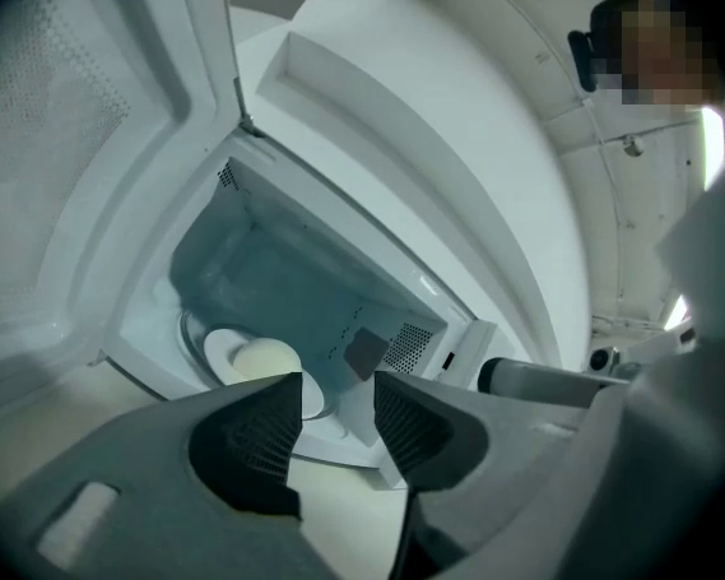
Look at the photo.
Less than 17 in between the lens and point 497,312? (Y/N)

N

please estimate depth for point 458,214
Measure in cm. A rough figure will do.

70

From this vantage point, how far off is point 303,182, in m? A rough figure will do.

0.14

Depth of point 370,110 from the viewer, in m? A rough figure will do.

0.46

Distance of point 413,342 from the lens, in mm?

254

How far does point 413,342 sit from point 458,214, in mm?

655

